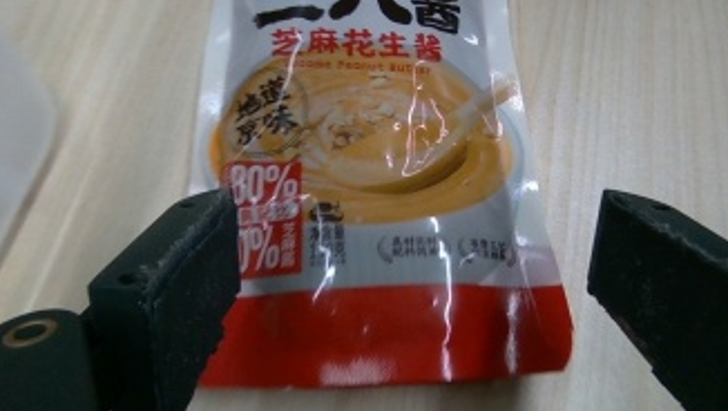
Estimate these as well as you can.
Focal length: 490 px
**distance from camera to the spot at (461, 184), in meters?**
0.120 m

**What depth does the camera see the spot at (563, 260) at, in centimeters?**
12.8 cm

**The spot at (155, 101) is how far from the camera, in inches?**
5.5 in

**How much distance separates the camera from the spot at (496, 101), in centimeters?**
13.8 cm

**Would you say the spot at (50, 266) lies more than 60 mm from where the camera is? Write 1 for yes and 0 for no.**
1

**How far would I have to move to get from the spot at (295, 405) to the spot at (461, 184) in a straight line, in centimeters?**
6.6 cm

